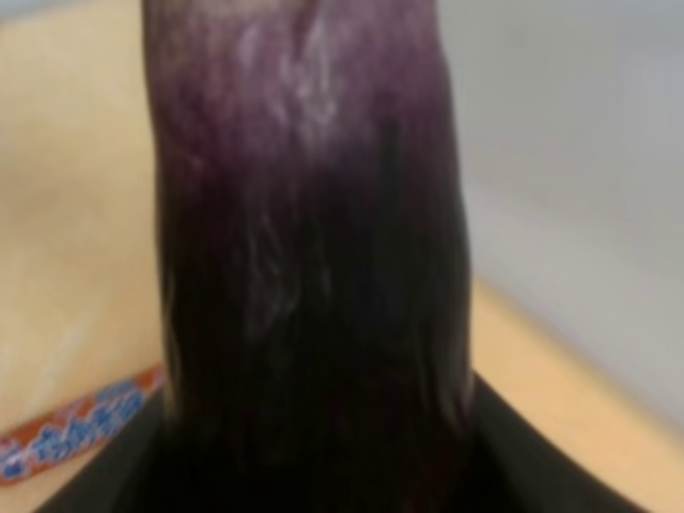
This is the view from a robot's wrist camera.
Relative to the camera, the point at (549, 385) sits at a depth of 19 inches.
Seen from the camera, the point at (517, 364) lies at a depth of 19 inches.
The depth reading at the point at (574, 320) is 20 inches.
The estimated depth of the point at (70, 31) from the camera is 24 inches.
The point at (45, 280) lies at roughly 18 inches from the camera.
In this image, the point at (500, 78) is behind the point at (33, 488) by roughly 4 inches.
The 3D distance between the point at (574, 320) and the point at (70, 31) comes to 20 inches.
